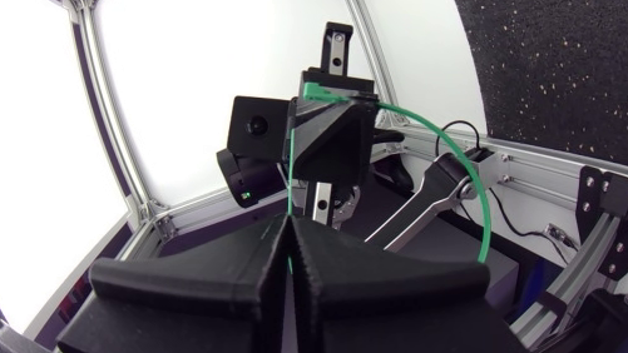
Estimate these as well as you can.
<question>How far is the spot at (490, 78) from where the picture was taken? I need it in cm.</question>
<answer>40.5 centimeters or so.</answer>
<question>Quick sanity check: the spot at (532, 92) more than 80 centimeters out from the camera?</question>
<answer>nope</answer>
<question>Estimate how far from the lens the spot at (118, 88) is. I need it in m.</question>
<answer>0.609 meters, roughly.</answer>
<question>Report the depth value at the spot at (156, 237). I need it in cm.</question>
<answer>Roughly 65.2 centimeters.</answer>
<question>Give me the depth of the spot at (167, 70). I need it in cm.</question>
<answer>I'd estimate 63.6 centimeters.</answer>
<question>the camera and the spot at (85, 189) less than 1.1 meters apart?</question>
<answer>yep</answer>
